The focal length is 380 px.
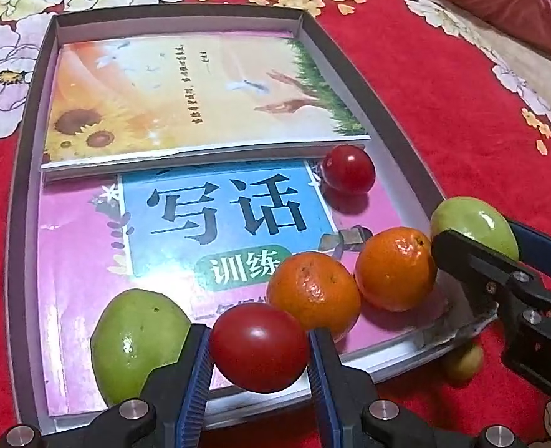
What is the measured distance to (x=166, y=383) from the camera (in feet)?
0.289

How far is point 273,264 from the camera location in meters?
0.195

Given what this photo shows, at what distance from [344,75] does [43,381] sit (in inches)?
11.11

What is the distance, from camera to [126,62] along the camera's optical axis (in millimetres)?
251

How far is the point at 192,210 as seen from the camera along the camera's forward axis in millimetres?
202

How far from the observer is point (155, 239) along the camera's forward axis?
0.188 m

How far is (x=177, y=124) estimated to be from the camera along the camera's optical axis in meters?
0.222

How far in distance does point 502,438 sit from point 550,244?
0.135m

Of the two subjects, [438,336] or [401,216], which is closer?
[438,336]

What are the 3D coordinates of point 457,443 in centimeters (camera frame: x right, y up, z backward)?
(4.1, -4.8, -6.9)

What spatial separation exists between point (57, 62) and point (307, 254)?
0.764 feet

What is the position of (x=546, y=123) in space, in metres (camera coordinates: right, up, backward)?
(0.318, 0.120, -0.357)

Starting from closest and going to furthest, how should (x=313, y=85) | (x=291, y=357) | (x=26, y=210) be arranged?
(x=291, y=357)
(x=26, y=210)
(x=313, y=85)

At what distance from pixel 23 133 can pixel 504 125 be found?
0.404 metres

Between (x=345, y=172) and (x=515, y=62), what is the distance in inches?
19.38

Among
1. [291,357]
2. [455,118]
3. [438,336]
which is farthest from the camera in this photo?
[455,118]

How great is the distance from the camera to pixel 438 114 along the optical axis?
31.0 cm

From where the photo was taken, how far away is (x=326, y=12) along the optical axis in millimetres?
363

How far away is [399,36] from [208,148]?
0.283 m

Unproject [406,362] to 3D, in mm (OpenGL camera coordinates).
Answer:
(57, -59, -151)

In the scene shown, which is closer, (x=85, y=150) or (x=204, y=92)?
(x=85, y=150)

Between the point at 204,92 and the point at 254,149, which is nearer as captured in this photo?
the point at 254,149

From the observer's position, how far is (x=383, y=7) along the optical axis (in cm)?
39.9
